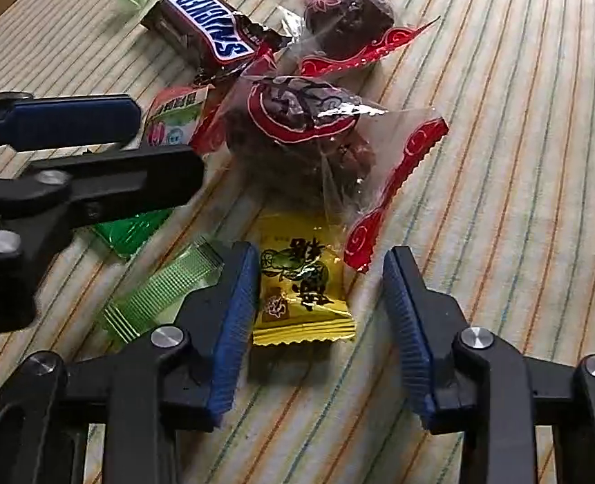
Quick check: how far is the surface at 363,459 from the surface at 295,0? The straight-line distance between the surface at 363,459 and the surface at 295,0 is 18.1 cm.
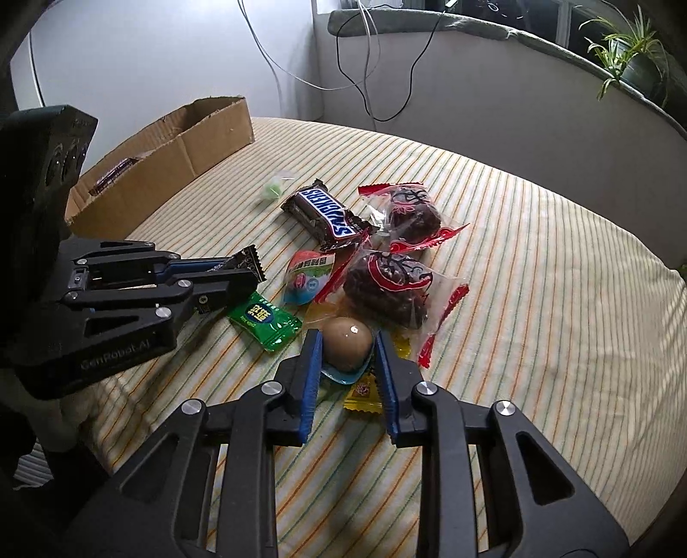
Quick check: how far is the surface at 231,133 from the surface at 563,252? The straight-line distance between the surface at 231,133 and the surface at 563,252 is 37.0 cm.
